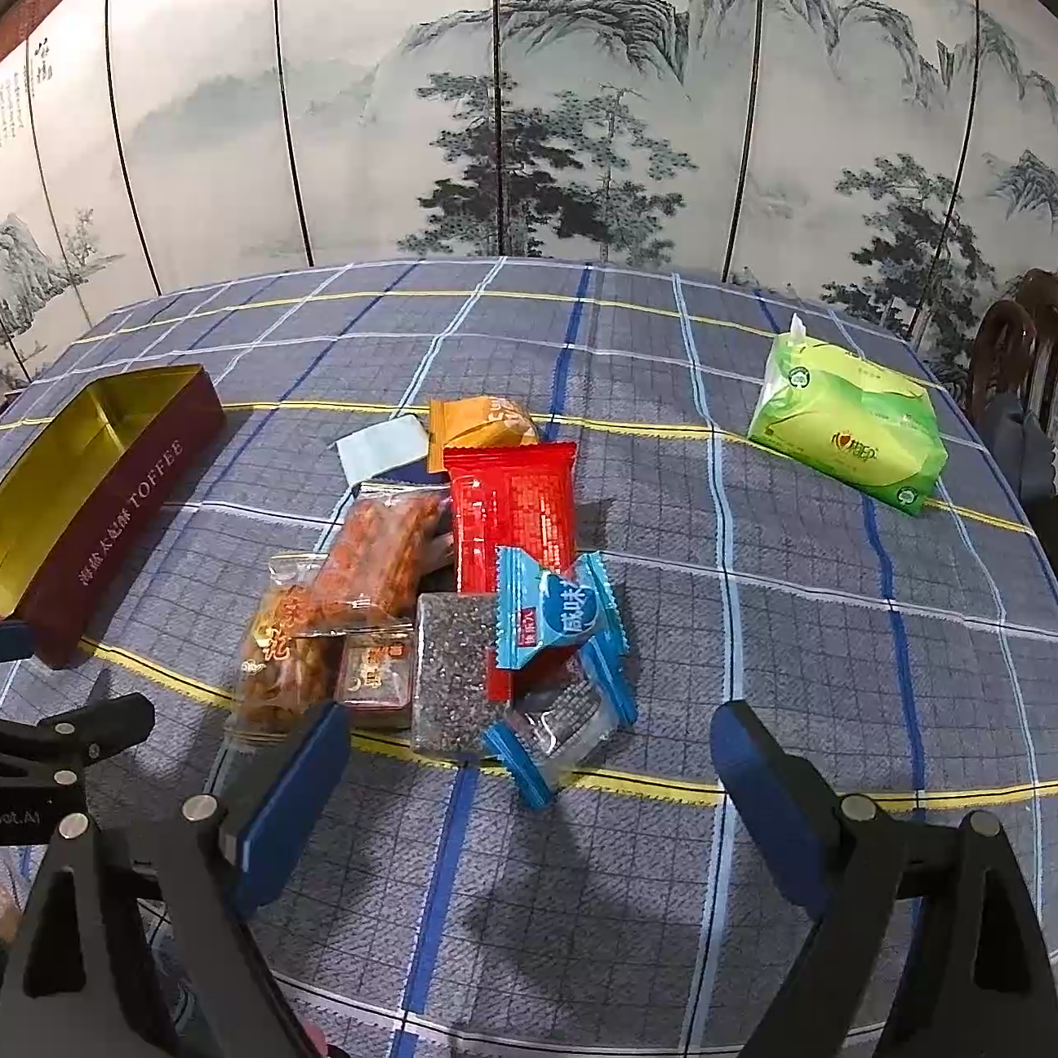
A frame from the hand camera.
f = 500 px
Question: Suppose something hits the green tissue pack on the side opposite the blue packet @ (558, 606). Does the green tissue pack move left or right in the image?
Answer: left

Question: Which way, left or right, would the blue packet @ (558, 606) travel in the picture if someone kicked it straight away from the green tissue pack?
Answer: left

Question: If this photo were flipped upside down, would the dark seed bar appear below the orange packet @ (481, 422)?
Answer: no

